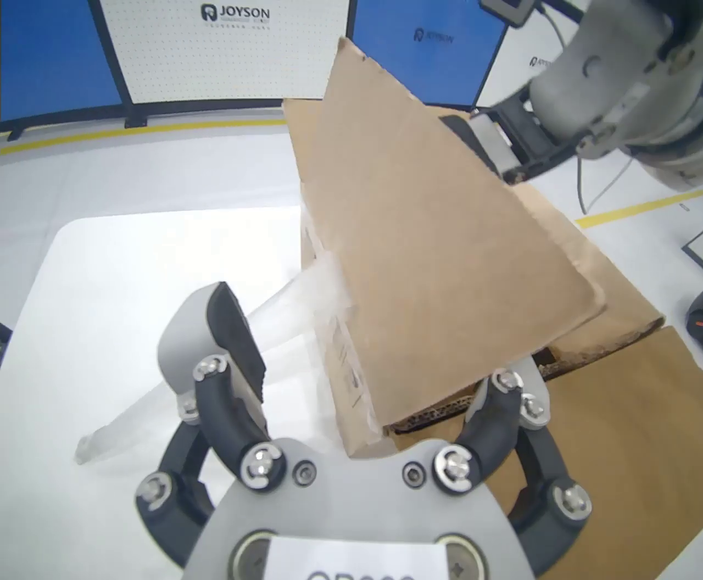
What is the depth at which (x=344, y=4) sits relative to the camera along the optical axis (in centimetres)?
158.7

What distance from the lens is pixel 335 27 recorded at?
1.672 metres

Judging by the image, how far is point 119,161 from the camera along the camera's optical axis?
4.461 ft

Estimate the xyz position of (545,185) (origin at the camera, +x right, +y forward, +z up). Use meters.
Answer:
(1.597, 2.180, 0.892)

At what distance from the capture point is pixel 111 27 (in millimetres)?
1226

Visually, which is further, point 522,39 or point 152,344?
point 522,39

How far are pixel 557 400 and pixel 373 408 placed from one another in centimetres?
11.9

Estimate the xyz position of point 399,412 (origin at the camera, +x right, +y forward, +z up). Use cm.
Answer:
(2.1, 13.3, -6.2)

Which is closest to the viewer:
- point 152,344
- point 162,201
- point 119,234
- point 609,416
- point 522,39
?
point 609,416

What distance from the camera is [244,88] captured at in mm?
1743

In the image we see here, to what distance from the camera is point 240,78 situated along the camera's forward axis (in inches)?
66.40

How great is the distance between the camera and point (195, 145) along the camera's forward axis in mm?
1557

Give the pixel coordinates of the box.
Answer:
(440, 247)

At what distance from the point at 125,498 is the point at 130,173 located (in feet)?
5.561

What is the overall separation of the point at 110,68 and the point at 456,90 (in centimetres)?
266.8

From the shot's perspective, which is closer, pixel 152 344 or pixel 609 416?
pixel 609 416

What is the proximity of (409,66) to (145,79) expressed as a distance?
6.268 ft

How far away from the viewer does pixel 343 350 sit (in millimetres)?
195
